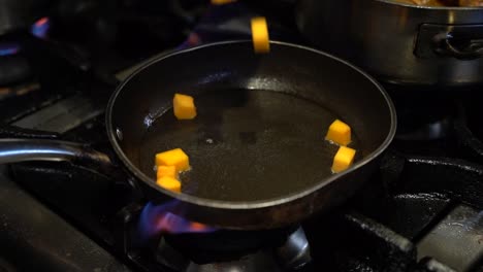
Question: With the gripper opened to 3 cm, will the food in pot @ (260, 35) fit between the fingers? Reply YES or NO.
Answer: YES

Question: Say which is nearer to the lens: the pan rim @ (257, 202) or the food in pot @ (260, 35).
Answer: the pan rim

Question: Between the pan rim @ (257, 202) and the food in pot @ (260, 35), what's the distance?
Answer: 9.9 in

